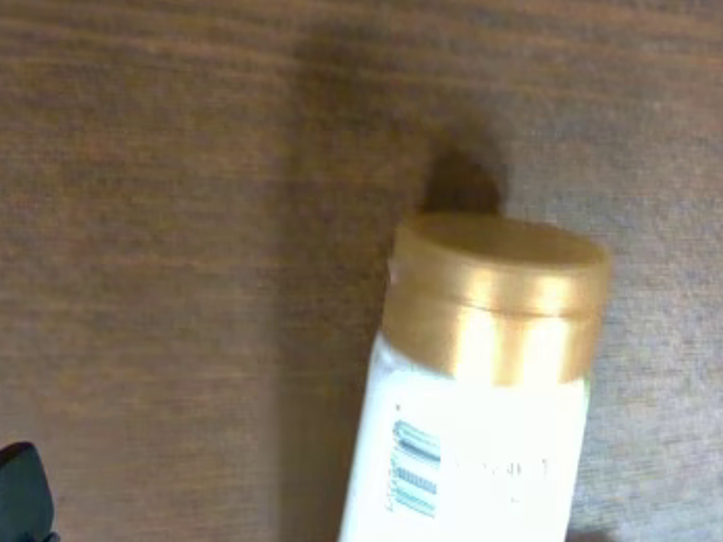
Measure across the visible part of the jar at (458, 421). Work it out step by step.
Physical size ≈ 4.8 cm
Edges: (364, 405), (581, 443)
Size in pixels = √((581 - 364)² + (443 - 405)²) = 220 px
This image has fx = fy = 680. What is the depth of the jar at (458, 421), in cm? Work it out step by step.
Depth = focal length × physical size / size in pixels = 680 × 4.8 / 220 = 14.8 cm
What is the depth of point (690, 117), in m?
0.18
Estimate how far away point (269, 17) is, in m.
0.15
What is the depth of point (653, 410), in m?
0.21
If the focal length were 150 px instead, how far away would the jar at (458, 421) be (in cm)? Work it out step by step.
Depth = focal length × physical size / size in pixels = 150 × 4.8 / 220 = 3.3 cm
